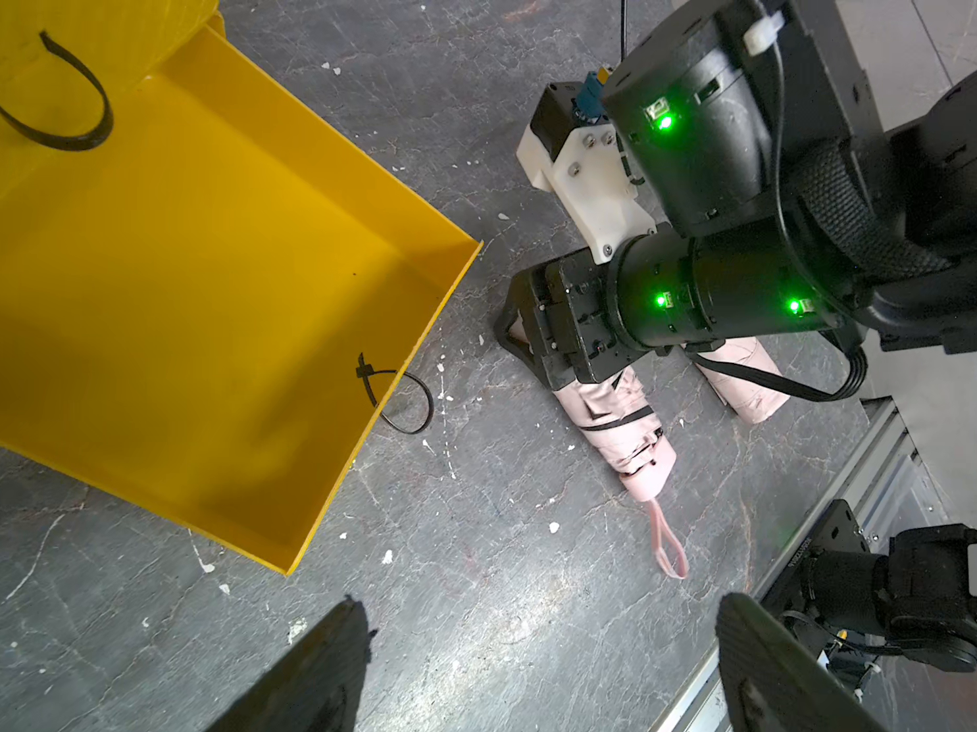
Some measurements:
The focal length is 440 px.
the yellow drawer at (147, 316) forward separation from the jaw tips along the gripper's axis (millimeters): 152
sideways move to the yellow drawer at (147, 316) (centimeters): left 20.2
